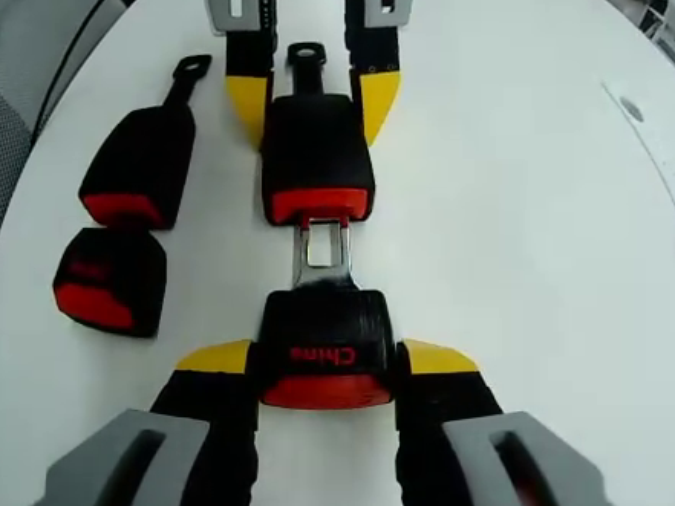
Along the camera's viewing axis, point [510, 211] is 6.9 in out.
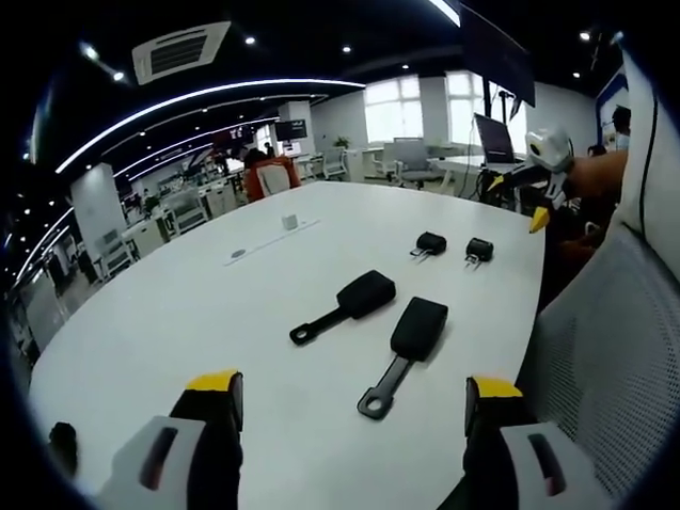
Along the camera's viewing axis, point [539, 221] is 10.6 in out.
